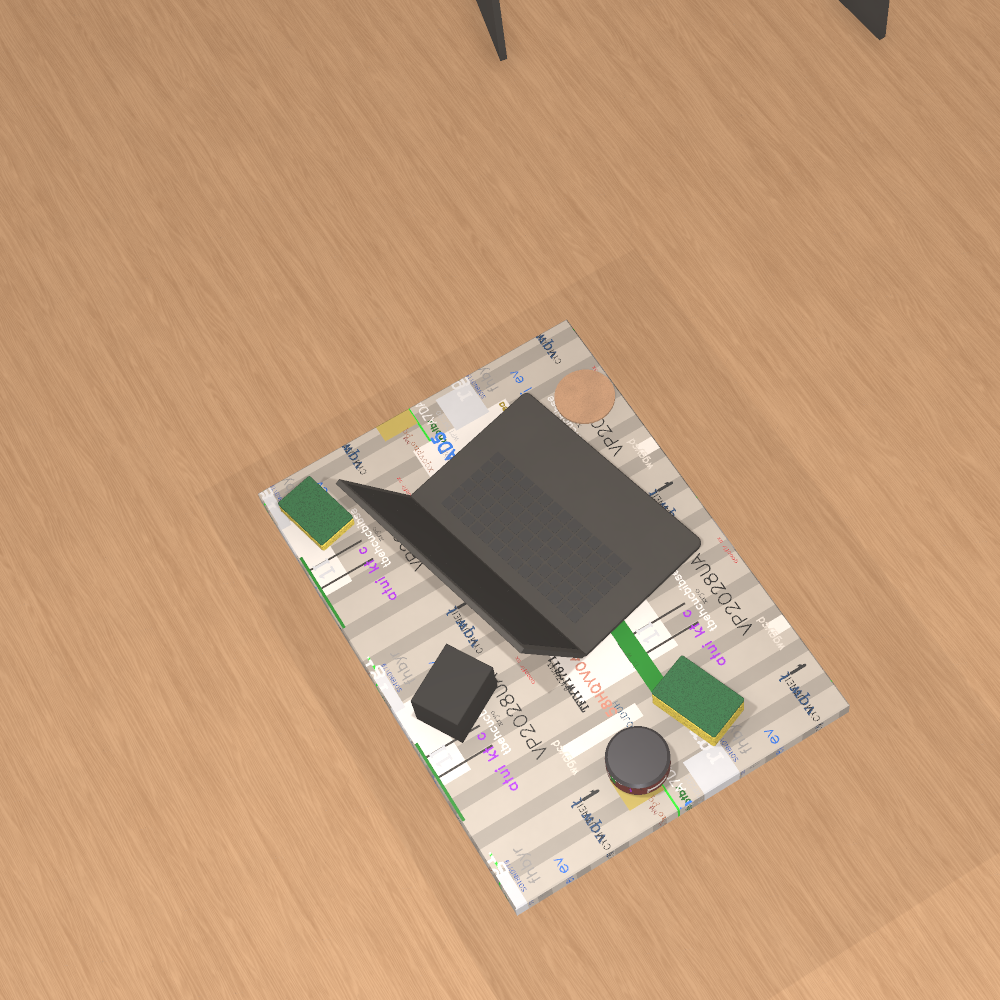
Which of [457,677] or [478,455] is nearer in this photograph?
[457,677]

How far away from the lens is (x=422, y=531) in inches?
112.25

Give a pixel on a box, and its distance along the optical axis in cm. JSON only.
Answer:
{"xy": [454, 693], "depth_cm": 279.4}

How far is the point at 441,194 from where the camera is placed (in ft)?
12.99

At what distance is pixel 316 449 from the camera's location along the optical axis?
147.53 inches

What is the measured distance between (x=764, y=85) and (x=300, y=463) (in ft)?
3.72

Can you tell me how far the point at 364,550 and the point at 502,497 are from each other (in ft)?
0.67

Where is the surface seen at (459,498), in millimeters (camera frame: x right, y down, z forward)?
(-56, -2, 2982)

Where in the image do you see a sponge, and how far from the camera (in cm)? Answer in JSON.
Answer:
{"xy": [316, 513], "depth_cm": 297.8}

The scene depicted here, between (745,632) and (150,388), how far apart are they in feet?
4.61

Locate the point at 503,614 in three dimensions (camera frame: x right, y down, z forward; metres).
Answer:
(0.004, 0.147, 2.750)

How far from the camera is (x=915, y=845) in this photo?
10.968 ft

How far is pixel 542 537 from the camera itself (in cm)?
294.4

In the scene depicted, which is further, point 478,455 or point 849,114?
point 849,114

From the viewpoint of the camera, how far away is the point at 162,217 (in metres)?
3.99

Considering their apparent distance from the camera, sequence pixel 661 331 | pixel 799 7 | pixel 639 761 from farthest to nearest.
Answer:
pixel 799 7 > pixel 661 331 > pixel 639 761

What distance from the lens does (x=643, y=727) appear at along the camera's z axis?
2.79 m

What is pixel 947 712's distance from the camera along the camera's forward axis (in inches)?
135.20

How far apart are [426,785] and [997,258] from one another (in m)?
1.38
